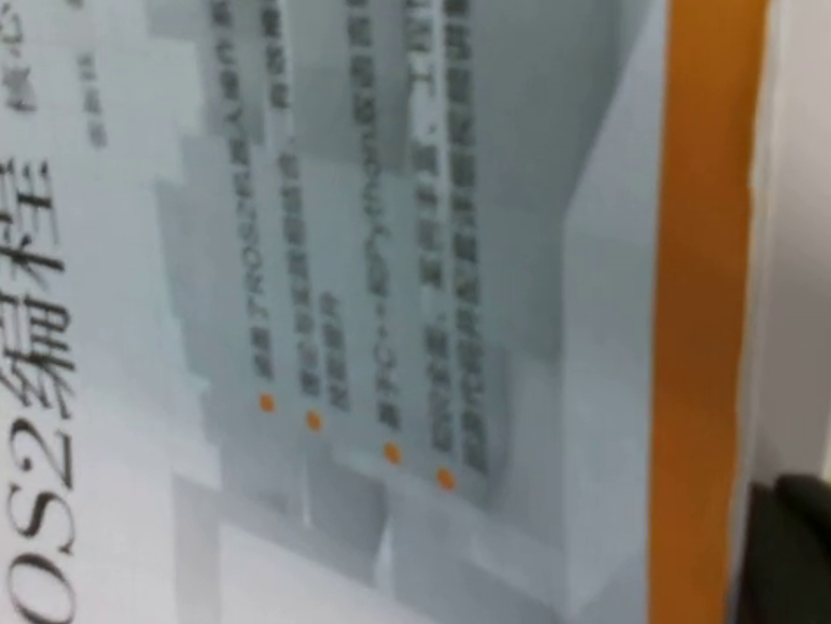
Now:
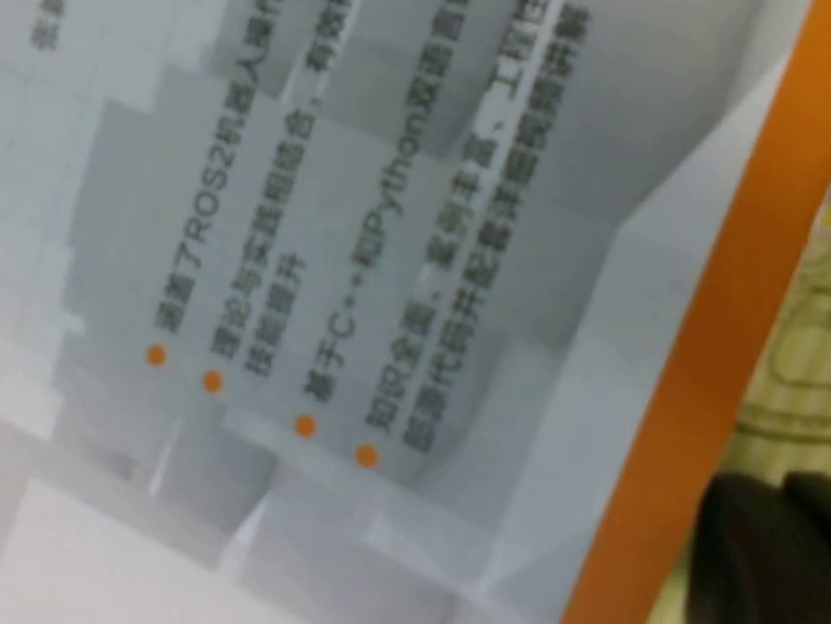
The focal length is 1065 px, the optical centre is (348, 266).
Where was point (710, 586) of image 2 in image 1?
on the gripper
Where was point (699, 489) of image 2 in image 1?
moved
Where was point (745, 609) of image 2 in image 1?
on the gripper
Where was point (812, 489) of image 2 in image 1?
on the gripper
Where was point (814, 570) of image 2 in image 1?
on the gripper
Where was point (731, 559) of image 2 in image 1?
on the gripper
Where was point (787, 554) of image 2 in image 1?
on the gripper
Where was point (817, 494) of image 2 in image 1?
on the gripper
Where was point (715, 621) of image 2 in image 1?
on the gripper
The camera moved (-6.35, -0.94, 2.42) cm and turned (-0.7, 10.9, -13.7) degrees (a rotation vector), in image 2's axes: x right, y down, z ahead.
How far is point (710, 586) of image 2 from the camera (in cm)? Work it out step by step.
Match in image 1: it moves with the camera, so can't triangulate
Depth ≈ 11.2 cm
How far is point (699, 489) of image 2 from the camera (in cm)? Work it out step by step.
Match in image 1: it moved, so can't triangulate
Depth ≈ 11.5 cm
